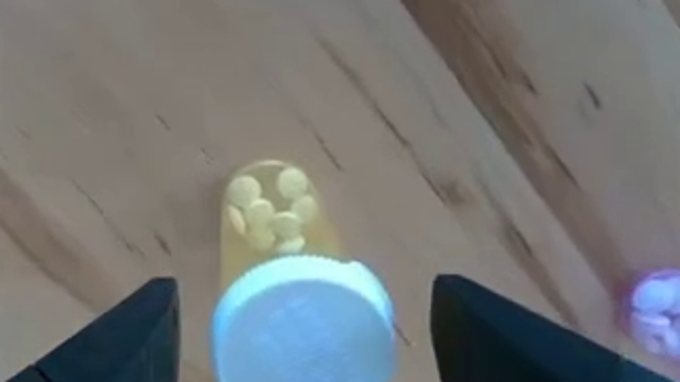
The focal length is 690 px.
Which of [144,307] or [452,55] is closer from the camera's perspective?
[144,307]

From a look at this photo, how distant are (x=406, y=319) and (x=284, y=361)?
0.080 m

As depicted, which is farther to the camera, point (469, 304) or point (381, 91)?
point (381, 91)

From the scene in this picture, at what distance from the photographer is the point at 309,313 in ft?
0.305

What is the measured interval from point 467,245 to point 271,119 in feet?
0.184

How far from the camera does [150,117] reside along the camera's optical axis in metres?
0.141

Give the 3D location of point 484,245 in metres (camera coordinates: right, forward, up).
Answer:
(0.033, 0.167, -0.013)

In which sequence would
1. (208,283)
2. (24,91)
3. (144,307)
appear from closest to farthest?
(144,307) → (24,91) → (208,283)

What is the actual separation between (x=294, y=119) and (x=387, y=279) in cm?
4.6

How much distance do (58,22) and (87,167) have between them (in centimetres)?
3.1

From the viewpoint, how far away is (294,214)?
5.87 inches

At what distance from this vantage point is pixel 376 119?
15.1 cm

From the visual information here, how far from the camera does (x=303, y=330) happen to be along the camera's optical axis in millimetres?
94

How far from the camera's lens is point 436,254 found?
0.165 metres

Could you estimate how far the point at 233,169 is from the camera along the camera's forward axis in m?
0.149

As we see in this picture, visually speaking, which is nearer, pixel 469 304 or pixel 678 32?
pixel 469 304

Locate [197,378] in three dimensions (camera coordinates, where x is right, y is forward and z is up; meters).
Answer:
(-0.035, 0.165, -0.046)

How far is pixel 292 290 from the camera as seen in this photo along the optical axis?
92 millimetres

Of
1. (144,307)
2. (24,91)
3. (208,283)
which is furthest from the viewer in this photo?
(208,283)

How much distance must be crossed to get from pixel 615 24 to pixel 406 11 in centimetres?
4.6

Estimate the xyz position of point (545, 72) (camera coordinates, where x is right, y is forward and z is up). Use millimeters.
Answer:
(44, 155, 26)

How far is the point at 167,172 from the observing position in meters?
0.146

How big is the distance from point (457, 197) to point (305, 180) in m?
0.036
